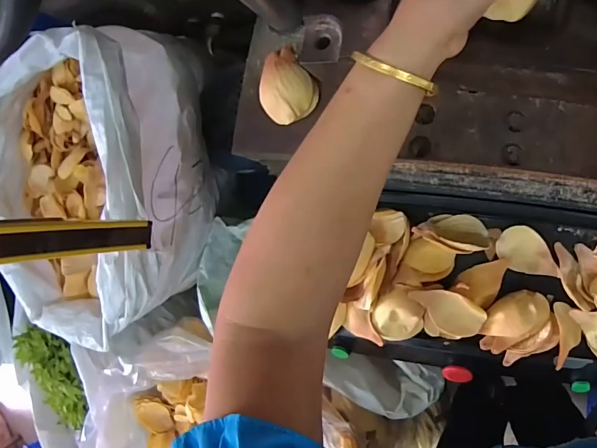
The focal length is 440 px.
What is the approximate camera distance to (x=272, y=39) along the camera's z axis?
0.471 metres

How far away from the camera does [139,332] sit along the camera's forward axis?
940mm

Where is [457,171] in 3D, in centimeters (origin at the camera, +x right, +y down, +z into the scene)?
(15.6, -5.4, 41.7)

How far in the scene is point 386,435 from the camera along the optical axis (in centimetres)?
75.8

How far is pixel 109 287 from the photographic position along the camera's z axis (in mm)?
524

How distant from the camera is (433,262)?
493 millimetres

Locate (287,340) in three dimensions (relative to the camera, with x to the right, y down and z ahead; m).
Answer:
(-0.008, 0.068, 0.258)

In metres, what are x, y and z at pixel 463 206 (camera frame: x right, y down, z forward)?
(0.193, -0.023, 0.494)

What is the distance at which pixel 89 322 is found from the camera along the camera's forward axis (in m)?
0.651

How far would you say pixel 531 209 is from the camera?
0.453 meters

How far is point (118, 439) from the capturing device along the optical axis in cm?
87.0

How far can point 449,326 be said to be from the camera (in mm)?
481
